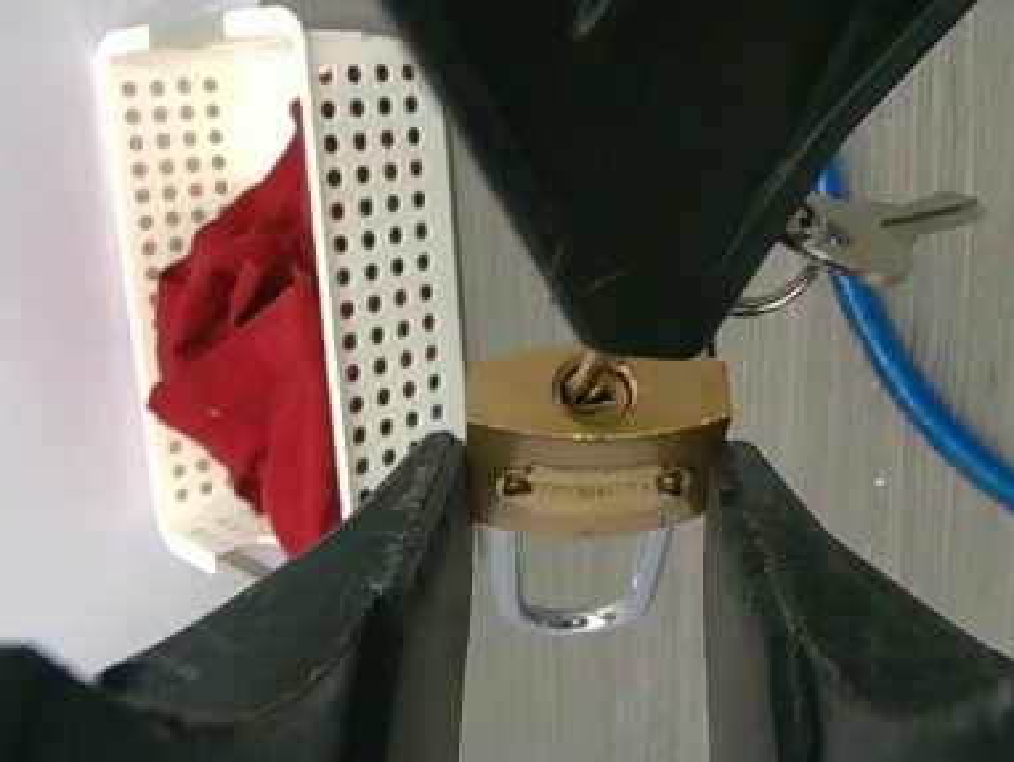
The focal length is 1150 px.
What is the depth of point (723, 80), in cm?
8.5
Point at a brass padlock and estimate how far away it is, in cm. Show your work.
Location: (598, 431)
Edge pixels: (468, 442), (723, 442)
Size in pixels = 723 - 468 = 255 px
True size ≈ 2.9 cm
Distance = focal length · true size / size in pixels = 1150 · 2.9 / 255 = 13.1 cm
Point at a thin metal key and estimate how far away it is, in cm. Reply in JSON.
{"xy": [864, 232], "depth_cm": 11.0}
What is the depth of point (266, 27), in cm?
50.1
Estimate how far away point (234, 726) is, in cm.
5.4
